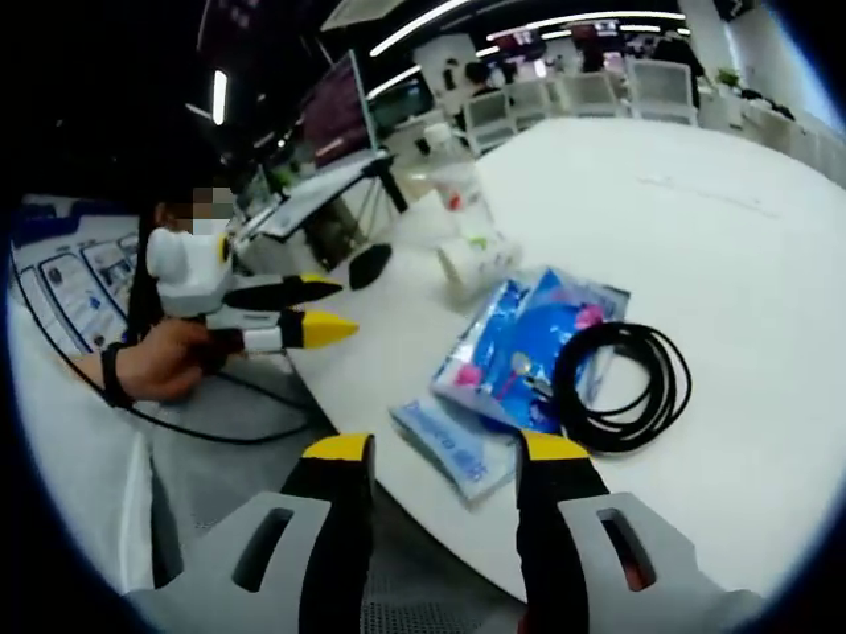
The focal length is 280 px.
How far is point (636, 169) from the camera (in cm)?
39.1
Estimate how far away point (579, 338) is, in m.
0.205
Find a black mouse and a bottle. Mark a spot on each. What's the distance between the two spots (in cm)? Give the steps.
Black mouse: pixel (365, 267), depth ≈ 44.0 cm
Bottle: pixel (454, 175), depth ≈ 31.2 cm
Gap across the image ≈ 16.6 cm
Depth gap = 44.0 − 31.2 = 12.8 cm
Straight-line distance = √(gap across the image² + depth gap²) = √(16.6² + 12.8²) = 21.0 cm
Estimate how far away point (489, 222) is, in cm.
37.0
